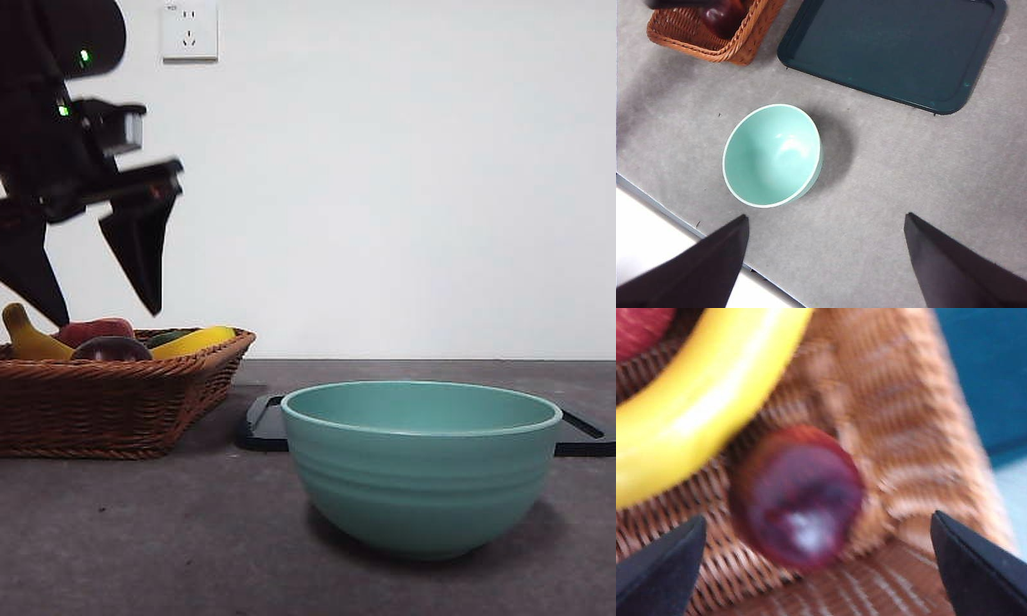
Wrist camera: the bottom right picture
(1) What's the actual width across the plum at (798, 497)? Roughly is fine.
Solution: 5 cm.
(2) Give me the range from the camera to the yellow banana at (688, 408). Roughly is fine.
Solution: 16 cm.
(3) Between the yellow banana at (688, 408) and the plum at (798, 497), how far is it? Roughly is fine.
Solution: 6 cm.
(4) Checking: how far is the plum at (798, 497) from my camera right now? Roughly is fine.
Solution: 15 cm.
